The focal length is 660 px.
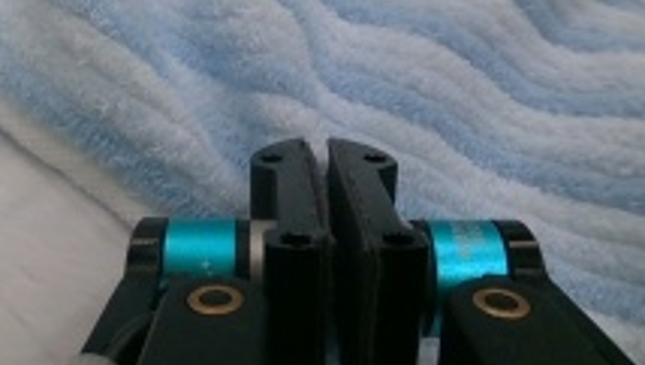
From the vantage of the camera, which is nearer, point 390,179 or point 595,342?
point 595,342

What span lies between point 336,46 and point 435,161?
33 mm

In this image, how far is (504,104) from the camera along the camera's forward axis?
13.9 cm

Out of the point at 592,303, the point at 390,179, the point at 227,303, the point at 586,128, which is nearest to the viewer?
the point at 227,303

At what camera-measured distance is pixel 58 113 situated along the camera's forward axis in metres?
0.120

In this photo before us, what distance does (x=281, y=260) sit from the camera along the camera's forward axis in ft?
0.249

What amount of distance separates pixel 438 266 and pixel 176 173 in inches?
1.79

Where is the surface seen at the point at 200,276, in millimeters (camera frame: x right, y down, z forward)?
(-15, 11, 80)

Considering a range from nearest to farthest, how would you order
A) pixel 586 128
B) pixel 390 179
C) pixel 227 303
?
pixel 227 303 → pixel 390 179 → pixel 586 128

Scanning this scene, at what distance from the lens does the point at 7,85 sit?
0.398 feet

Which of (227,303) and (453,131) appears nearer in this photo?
(227,303)

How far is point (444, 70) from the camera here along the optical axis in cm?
14.1

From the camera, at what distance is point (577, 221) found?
0.127 m

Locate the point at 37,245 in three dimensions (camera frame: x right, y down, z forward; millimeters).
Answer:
(-49, 11, 109)

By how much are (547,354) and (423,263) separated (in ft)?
0.056

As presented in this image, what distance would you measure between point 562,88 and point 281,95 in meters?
0.060

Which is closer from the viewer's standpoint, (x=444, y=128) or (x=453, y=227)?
(x=453, y=227)

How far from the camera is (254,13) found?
0.142m

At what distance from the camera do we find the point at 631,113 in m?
0.143

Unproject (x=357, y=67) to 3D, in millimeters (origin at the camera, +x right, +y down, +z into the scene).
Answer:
(7, -24, 138)

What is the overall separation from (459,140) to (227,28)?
53mm

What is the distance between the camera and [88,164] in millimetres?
117

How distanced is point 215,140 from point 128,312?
5.1 centimetres
